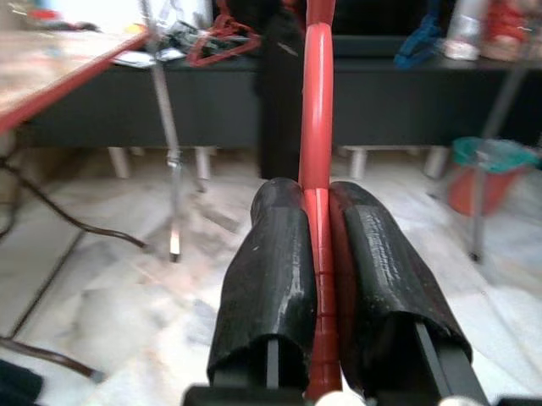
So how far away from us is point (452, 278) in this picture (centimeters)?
106 centimetres

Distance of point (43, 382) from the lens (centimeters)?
82 centimetres

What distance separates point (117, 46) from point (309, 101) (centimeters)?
85 centimetres

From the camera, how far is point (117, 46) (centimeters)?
80 centimetres

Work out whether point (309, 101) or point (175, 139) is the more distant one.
point (175, 139)

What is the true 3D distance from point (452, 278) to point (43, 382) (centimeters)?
116 centimetres

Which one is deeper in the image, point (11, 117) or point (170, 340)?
point (170, 340)

